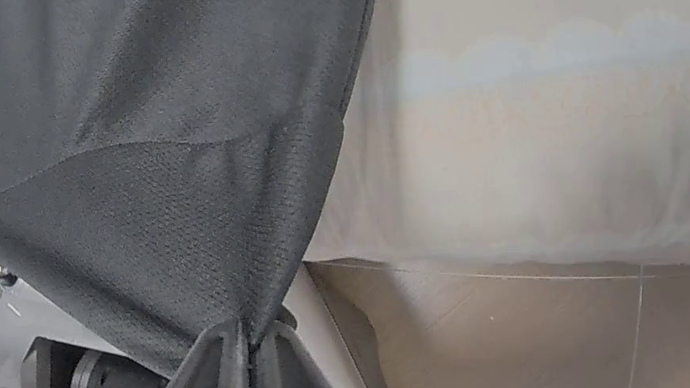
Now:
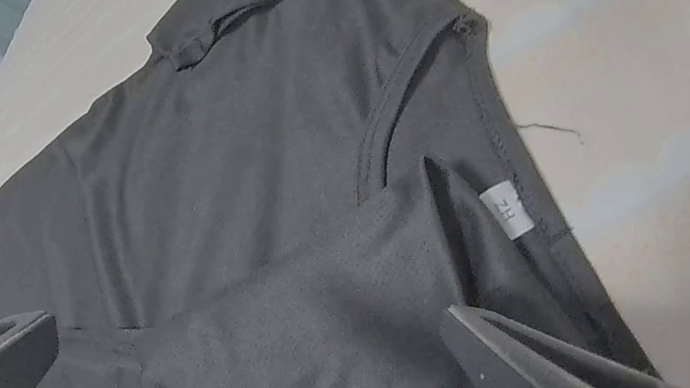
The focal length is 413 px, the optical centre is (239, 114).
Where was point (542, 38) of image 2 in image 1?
out of view
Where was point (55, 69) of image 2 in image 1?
out of view
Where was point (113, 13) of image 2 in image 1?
out of view
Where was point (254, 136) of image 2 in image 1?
out of view
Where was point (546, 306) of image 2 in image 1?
out of view
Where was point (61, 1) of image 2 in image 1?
out of view
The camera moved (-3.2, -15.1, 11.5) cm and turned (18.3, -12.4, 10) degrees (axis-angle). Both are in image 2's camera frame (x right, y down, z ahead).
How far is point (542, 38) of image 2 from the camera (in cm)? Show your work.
In image 1: out of view, so can't triangulate
Depth by eye ~ 14.1 cm
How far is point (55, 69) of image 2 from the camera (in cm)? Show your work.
In image 1: out of view, so can't triangulate
Depth by eye ~ 58.5 cm
